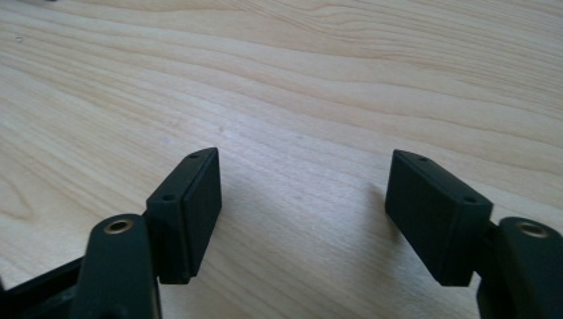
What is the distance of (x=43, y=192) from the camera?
0.357 ft

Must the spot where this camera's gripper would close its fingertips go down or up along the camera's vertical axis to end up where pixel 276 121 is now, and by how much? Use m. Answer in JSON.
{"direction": "up", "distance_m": 0.023}

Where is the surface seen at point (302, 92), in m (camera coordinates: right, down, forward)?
(0.010, -0.031, 0.134)

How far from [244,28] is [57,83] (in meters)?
0.093

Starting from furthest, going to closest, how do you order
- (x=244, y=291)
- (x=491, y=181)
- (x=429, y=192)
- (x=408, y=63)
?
(x=408, y=63) → (x=491, y=181) → (x=244, y=291) → (x=429, y=192)

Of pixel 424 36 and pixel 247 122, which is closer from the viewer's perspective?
pixel 247 122

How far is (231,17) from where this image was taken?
155 mm

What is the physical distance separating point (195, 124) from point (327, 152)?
0.188 ft

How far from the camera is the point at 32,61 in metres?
0.139

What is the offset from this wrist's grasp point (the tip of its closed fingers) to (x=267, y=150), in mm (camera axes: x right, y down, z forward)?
(-14, -10, 7)

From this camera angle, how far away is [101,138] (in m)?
0.120

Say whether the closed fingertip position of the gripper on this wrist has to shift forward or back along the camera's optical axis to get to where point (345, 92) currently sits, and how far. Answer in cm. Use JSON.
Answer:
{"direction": "forward", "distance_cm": 2.2}

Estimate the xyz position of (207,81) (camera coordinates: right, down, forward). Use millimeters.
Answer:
(-34, -36, 135)

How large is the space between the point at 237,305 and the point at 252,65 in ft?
0.341

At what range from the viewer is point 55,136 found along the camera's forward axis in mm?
120

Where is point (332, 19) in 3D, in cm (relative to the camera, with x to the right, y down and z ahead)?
(2.8, -7.6, 15.7)

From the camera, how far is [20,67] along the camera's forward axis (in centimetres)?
13.7

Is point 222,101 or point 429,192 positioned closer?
point 429,192

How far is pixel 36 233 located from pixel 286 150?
0.096 meters

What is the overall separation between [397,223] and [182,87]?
0.354 ft

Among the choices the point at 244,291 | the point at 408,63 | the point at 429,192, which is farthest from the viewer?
the point at 408,63

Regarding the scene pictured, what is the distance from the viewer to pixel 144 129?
122mm

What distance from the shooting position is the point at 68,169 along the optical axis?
113mm

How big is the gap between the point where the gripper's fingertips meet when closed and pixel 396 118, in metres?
0.052

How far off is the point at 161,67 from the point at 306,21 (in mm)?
79

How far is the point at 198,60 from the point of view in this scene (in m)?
0.141

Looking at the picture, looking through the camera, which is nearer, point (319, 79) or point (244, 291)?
point (244, 291)
